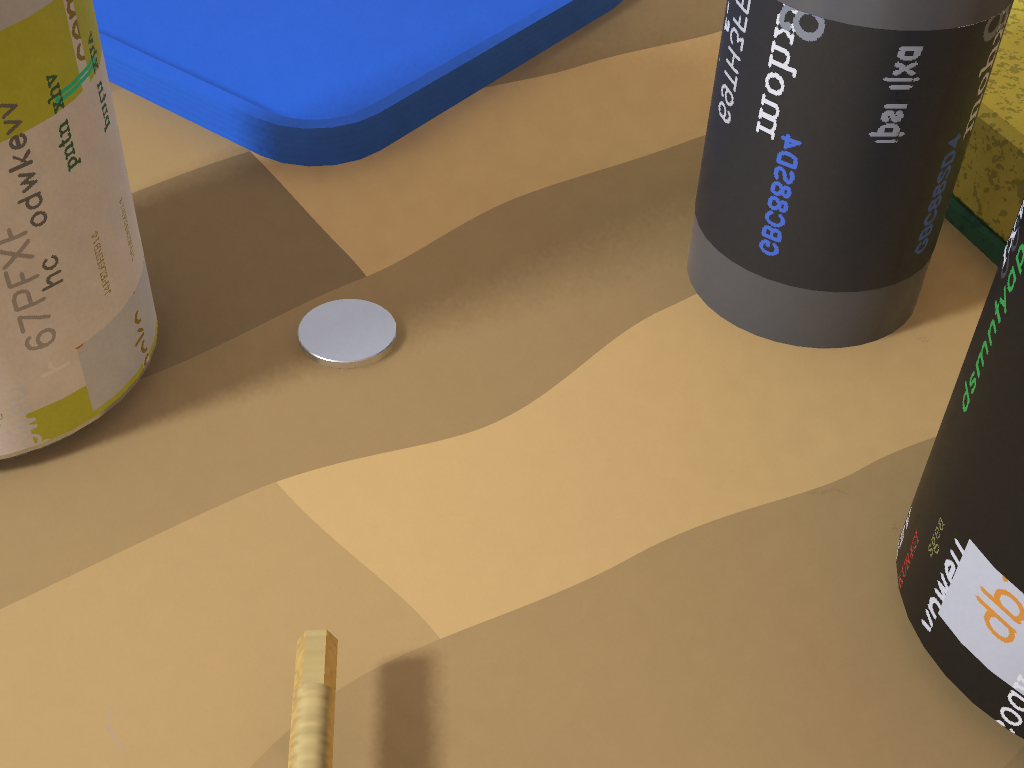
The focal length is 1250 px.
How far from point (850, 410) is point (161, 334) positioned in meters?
0.141

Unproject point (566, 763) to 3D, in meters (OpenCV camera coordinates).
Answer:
(0.008, 0.057, 0.189)

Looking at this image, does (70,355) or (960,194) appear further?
(960,194)

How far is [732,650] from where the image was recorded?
0.673 feet

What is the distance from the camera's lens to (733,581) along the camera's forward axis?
0.708 feet

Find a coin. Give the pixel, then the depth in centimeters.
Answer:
[347, 333], 25.8 centimeters

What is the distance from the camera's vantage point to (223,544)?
21.8 cm

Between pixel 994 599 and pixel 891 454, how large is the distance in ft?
0.206

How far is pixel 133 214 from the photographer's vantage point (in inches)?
9.21

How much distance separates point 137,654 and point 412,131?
6.54 inches

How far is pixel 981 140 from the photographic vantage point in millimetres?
281

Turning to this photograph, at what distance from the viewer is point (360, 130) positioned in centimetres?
30.6

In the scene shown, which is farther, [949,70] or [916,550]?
[949,70]

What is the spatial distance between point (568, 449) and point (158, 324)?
3.59 inches

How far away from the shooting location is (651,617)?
210 mm

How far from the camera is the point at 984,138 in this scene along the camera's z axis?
28.0 centimetres

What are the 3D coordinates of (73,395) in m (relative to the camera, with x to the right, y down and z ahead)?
(-0.079, 0.002, 0.227)

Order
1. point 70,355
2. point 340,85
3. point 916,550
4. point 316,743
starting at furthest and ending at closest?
point 340,85 > point 70,355 > point 916,550 > point 316,743
